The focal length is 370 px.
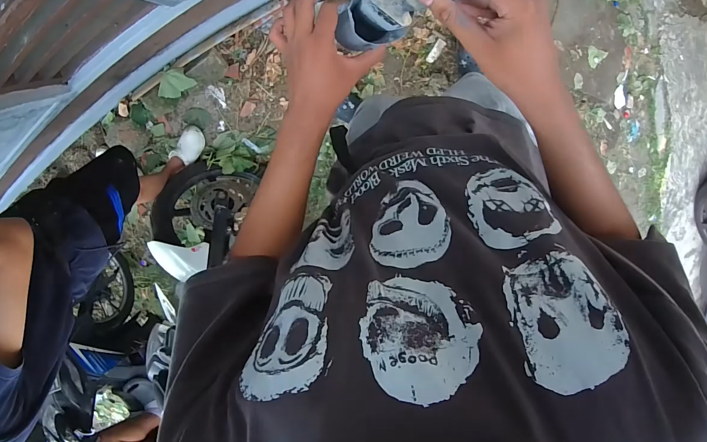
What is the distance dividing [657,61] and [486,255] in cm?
200.7

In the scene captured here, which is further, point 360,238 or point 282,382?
point 360,238

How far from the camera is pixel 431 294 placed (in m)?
0.267

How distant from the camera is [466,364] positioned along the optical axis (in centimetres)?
21.2

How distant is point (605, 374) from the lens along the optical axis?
171mm

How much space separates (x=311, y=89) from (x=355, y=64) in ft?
0.189

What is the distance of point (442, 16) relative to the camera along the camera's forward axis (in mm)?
237

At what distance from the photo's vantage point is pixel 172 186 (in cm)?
128.7

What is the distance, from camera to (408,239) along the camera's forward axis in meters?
0.322

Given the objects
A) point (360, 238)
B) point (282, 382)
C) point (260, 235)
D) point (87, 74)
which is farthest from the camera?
point (87, 74)

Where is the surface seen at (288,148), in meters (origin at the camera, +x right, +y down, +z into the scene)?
(-0.074, -0.084, 0.418)

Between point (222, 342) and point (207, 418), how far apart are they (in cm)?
8.4

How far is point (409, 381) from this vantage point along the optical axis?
0.679 ft

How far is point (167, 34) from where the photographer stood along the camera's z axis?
2.944 ft

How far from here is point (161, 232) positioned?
116.1 centimetres

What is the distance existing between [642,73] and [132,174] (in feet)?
7.444

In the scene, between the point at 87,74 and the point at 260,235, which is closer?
the point at 260,235

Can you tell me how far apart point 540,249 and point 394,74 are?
1244 millimetres

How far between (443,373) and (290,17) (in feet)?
1.210

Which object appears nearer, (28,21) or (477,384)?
(477,384)

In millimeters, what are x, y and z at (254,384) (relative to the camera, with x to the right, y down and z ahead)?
(-67, 113, 230)

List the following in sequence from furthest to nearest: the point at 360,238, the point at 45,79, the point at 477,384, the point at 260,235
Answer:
1. the point at 45,79
2. the point at 260,235
3. the point at 360,238
4. the point at 477,384

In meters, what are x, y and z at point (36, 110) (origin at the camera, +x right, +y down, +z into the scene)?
(-0.838, -0.277, 0.675)
